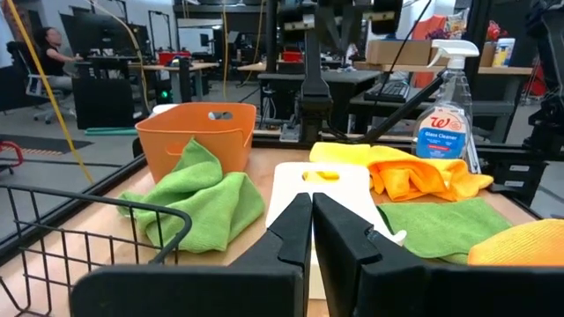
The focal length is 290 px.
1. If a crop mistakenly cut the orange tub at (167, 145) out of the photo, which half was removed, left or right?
left
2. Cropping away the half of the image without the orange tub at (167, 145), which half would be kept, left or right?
left
